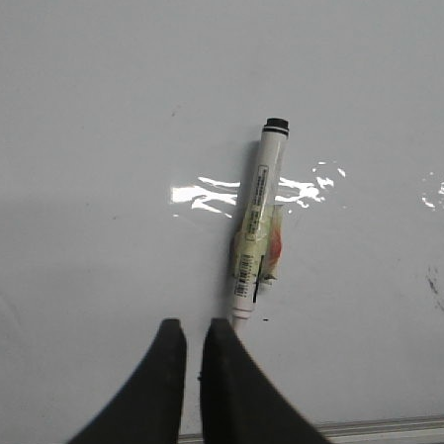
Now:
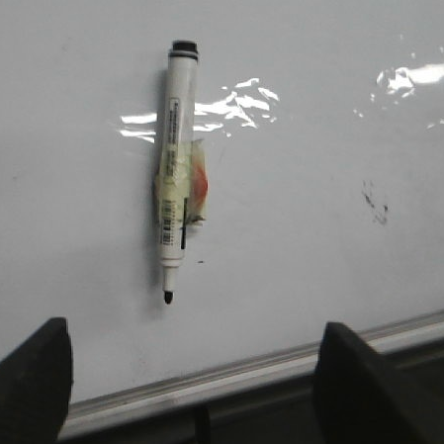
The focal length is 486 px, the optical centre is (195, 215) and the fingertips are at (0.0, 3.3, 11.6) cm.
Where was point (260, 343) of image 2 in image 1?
[314, 412]
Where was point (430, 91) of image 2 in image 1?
out of view
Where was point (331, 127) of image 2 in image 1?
[401, 211]
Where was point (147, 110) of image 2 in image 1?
[235, 175]
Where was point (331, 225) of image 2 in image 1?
[394, 305]
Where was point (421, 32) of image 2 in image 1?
out of view
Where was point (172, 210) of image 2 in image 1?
[250, 264]
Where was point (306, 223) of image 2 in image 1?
[369, 299]
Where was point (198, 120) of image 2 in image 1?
[279, 188]
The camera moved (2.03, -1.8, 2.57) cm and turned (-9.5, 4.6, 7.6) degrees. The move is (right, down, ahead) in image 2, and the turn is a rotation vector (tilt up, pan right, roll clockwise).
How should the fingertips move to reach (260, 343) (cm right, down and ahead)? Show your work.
In image 1: (314, 412)
Lens distortion: small
With the camera's turn undone = (314, 412) rotated by (9.5, -4.6, -7.6) degrees = (287, 307)
Shift in y = 307 - 343 = -36 px
Pixels from centre = 307 - 215 = 92 px
Depth = (focal length * move down - pixels from centre * move ahead) / shift = (486 * (-1.8) - 92 * 2.57) / (-36) = (-874.8 - 236.44) / (-36) = -1111.24 / (-36) = 30.9 cm
Right of the camera = (x - centre x) * depth / focal length = (260 - 195) * 30.9 / 486 = 4.1 cm
Down from the camera = (y - centre y) * depth / focal length = (343 - 215) * 30.9 / 486 = 8.1 cm
Offset = (right, down, depth) - fingertips = (4.1, 8.1, 30.9) - (0.0, 3.3, 11.6) = (4.1, 4.8, 19.3) cm
Between the fingers? no
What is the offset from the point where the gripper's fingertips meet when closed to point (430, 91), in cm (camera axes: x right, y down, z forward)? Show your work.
In image 1: out of view, so can't triangulate
Estimated depth ~ 29.9 cm
Right of the camera ~ 14.3 cm
Down from the camera ~ -7.5 cm
Offset = (right, down, depth) - fingertips = (14.3, -7.5, 29.9) - (0.0, 3.3, 11.6) = (14.3, -10.8, 18.3) cm
Between the fingers? no
